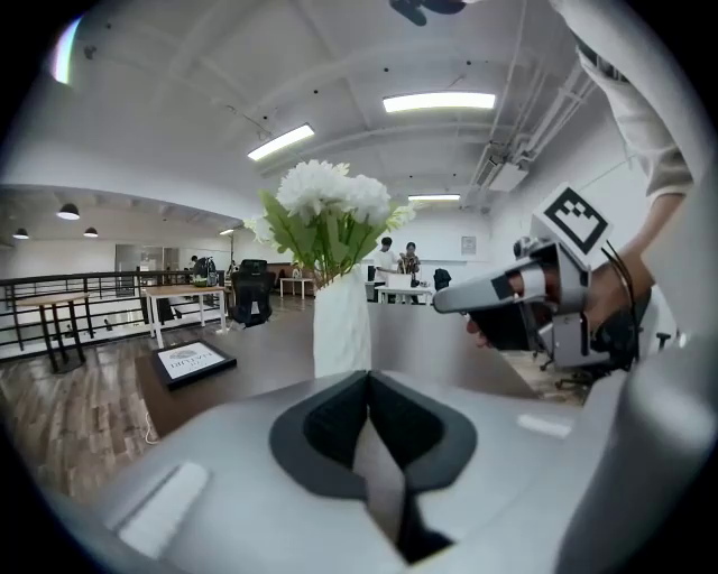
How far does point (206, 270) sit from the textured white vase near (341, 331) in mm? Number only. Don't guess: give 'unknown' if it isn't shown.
2680
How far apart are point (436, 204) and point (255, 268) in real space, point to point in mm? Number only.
4909
